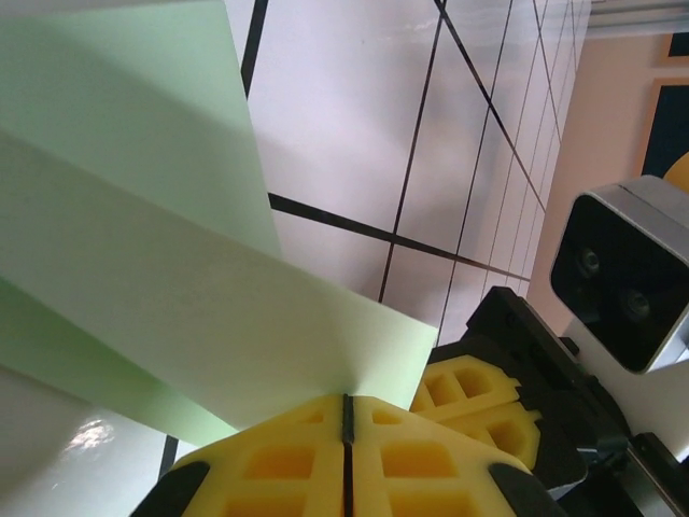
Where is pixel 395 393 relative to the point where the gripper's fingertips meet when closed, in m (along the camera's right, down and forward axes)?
(0.012, -0.001, 0.014)

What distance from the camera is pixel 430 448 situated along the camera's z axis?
71 millimetres

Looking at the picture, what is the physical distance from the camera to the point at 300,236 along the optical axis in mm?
128

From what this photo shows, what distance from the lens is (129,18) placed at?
74mm

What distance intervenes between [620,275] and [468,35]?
0.155m

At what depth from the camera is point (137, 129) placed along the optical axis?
7.9 centimetres

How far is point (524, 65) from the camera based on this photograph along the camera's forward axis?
12.97 inches

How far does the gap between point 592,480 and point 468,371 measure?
5.3cm

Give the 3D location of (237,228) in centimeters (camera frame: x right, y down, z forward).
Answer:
(-2.6, -0.8, 10.6)

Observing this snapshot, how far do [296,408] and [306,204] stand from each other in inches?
2.52

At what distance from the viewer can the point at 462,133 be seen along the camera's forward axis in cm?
23.5

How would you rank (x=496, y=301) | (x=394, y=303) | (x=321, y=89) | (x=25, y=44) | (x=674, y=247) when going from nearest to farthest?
(x=25, y=44) < (x=674, y=247) < (x=321, y=89) < (x=496, y=301) < (x=394, y=303)

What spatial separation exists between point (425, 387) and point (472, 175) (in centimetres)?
16.7

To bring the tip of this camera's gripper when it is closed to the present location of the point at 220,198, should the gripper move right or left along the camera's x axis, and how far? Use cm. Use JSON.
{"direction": "left", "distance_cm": 3.0}

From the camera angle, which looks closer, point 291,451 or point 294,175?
point 291,451

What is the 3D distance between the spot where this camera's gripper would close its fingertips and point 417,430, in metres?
0.023

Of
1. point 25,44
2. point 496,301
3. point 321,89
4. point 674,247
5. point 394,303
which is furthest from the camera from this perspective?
point 394,303

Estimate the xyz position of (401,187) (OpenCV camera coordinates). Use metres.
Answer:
(0.025, -0.031, 0.181)

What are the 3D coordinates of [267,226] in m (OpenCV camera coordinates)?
(-0.020, -0.009, 0.115)

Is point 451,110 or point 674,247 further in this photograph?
point 451,110

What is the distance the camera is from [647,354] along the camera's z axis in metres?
0.114

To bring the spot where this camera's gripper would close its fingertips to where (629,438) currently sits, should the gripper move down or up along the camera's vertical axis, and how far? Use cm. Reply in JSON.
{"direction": "down", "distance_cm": 2.3}

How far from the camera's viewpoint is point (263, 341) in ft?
0.246

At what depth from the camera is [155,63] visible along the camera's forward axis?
3.12 inches

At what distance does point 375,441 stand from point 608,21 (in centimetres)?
79.6

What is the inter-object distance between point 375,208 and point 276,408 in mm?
99

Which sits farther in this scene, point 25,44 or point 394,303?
point 394,303
